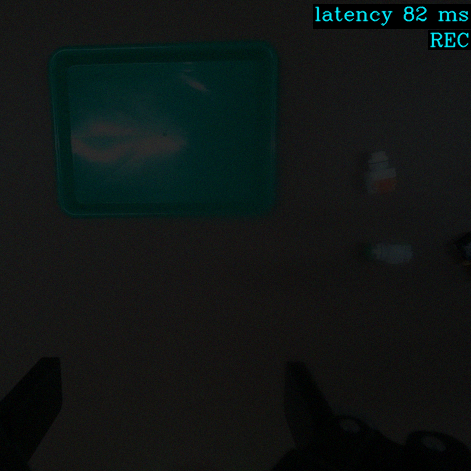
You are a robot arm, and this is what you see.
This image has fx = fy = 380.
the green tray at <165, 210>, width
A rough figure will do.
about 0.34 metres
